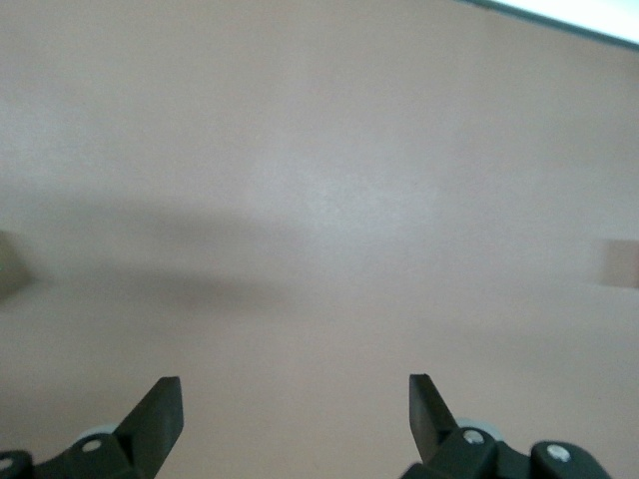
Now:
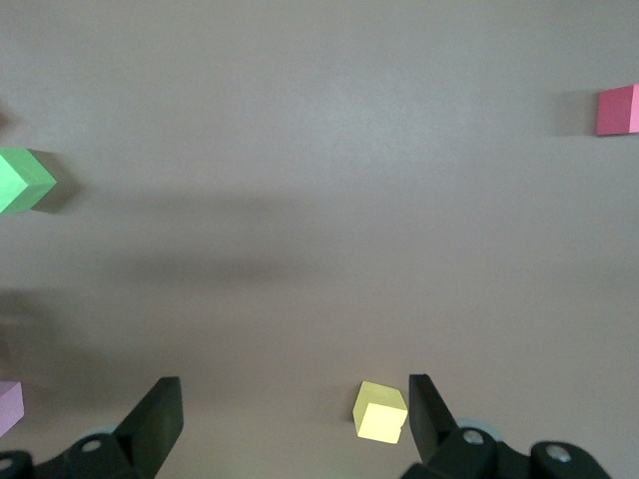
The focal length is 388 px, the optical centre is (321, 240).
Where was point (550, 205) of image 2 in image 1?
[593, 359]
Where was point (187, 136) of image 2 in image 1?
[184, 234]
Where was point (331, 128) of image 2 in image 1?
[363, 247]
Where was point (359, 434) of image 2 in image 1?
out of view
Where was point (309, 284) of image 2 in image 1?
[309, 432]
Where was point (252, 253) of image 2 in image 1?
[243, 388]
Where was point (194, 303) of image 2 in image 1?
hidden
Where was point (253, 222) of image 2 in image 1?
[251, 348]
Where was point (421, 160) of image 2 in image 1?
[460, 295]
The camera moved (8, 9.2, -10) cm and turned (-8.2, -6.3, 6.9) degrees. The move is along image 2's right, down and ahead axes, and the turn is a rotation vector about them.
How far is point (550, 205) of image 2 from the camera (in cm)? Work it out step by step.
Same point in image 1: (593, 359)
Lens distortion: small
With the camera's turn undone = (593, 359) rotated by (8.2, 6.3, -6.9) degrees = (663, 271)
Shift in x = 663 - 550 = 113 px
Pixels from centre = 663 - 321 = 342 px
Depth = (focal length · move right - pixels from centre · move ahead) / shift = (388 · 8 - 342 · (-10)) / 113 = (3104 - (-3420)) / 113 = 6524 / 113 = 57.7 cm
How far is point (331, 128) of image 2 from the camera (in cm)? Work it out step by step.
Same point in image 1: (363, 247)
Lens distortion: small
With the camera's turn undone = (363, 247) rotated by (8.2, 6.3, -6.9) degrees = (405, 183)
Shift in x = 405 - 331 = 74 px
Pixels from centre = 405 - 321 = 84 px
Depth = (focal length · move right - pixels from centre · move ahead) / shift = (388 · 8 - 84 · (-10)) / 74 = (3104 - (-840)) / 74 = 3944 / 74 = 53.3 cm
